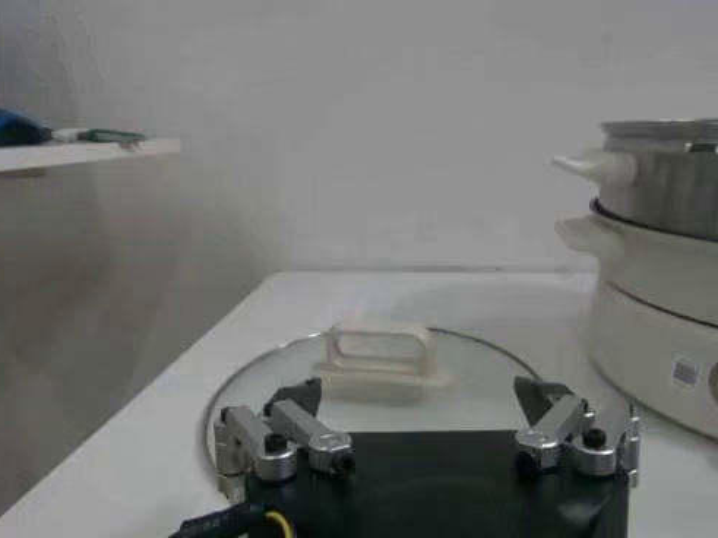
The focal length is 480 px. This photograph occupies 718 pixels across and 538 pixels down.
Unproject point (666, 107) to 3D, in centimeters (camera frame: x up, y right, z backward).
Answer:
(21.8, 41.4, -62.2)

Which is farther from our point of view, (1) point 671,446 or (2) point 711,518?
(1) point 671,446

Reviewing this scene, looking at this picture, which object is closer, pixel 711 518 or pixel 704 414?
pixel 711 518

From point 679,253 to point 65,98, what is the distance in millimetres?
856

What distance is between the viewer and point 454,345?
1.590 ft

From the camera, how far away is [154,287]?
85.0 cm

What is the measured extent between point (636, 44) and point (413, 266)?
1.403ft

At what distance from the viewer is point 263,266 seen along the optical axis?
0.801 metres

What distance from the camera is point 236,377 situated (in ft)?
1.503

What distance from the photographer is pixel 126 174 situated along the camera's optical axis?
795mm

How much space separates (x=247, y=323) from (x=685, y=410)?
44.8cm

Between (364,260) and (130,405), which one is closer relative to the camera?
(130,405)

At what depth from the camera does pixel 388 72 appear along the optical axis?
67.8 centimetres

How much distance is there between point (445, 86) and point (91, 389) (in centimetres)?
83.6

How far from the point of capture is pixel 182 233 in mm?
809

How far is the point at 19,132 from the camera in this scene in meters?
0.497

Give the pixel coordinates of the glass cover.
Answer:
(375,389)

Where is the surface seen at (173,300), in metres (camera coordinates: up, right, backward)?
(-0.054, -0.317, -0.850)
